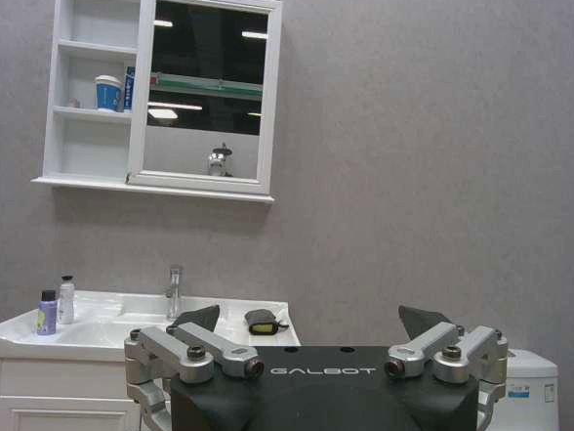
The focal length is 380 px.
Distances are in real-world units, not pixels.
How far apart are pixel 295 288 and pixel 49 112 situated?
1.014 m

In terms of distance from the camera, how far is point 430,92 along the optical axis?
4.736 feet

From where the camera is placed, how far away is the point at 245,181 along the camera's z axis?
1.280m

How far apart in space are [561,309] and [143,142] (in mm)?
1718

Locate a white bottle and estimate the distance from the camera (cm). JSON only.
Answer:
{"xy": [66, 299], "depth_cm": 114.8}

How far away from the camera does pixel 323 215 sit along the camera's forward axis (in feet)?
4.627

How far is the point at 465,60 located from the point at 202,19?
980mm

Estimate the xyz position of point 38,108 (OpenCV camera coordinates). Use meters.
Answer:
(-0.855, -0.366, 1.319)

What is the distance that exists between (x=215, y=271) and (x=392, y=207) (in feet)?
2.301

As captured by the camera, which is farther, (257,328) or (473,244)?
(473,244)

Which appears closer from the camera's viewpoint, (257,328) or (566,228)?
(257,328)

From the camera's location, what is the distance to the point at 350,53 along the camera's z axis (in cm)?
141.2

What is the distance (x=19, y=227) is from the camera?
4.320 feet

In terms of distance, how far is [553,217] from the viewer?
149.9 centimetres

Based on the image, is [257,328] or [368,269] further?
[368,269]

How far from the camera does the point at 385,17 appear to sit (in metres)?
1.420

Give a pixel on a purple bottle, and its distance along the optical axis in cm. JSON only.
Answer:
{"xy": [47, 314], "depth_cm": 102.9}

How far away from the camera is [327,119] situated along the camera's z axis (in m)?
1.409

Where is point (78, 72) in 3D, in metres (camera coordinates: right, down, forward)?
(-0.715, -0.489, 1.317)
